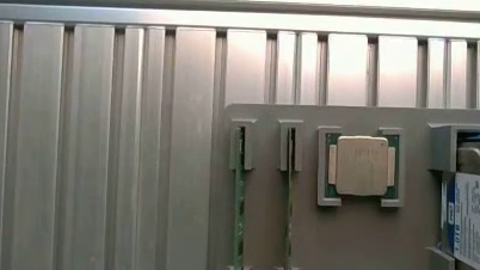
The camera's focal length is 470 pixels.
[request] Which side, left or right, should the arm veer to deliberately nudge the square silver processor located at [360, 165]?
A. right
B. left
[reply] A.
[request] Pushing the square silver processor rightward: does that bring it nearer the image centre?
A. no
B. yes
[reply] A.
